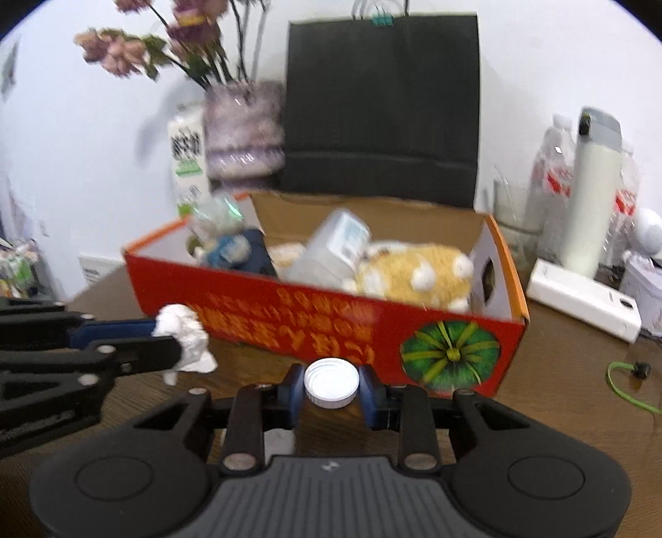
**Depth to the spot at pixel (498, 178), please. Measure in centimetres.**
40.6 centimetres

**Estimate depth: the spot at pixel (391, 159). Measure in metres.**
0.348 metres

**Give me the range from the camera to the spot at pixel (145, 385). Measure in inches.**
7.8 inches

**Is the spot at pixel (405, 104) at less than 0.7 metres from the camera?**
yes

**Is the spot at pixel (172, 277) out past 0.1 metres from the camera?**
yes

